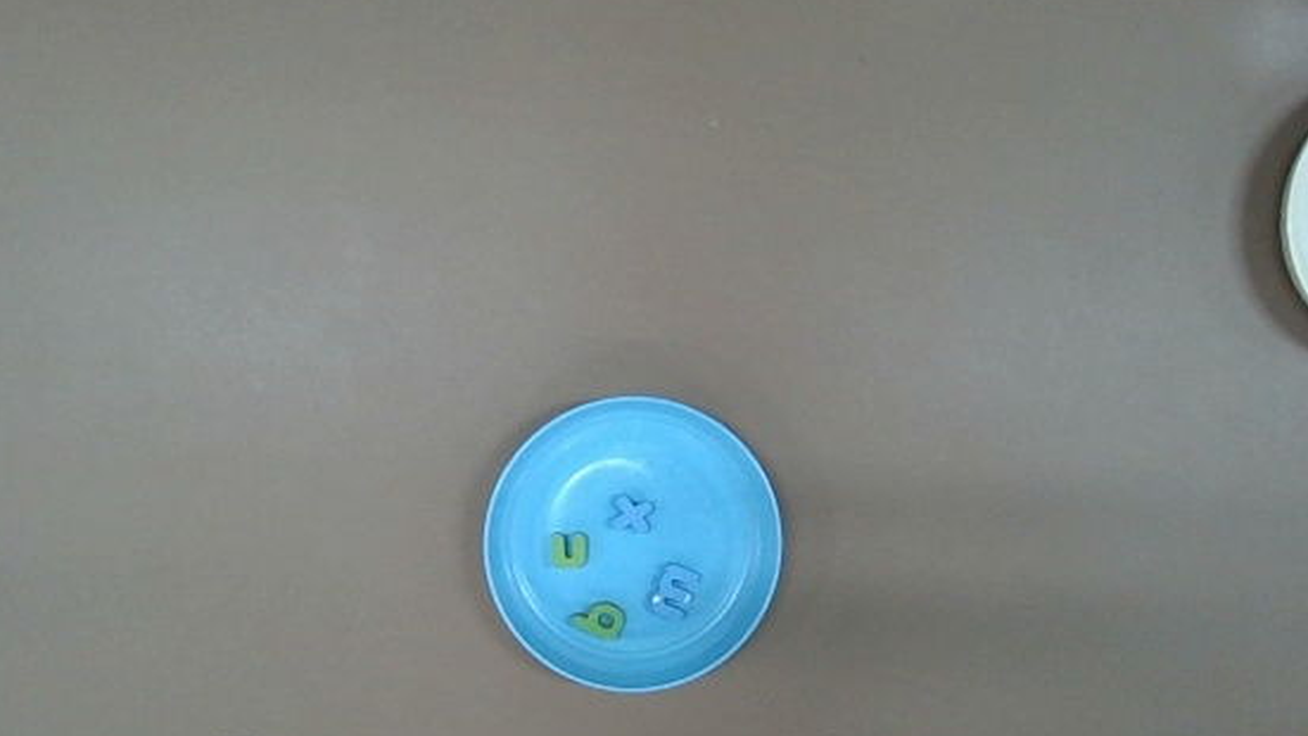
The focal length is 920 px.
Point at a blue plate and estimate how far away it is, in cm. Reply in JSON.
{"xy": [632, 537], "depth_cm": 63.7}
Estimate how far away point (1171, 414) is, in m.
0.647
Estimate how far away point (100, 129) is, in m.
0.617
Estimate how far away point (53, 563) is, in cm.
63.4
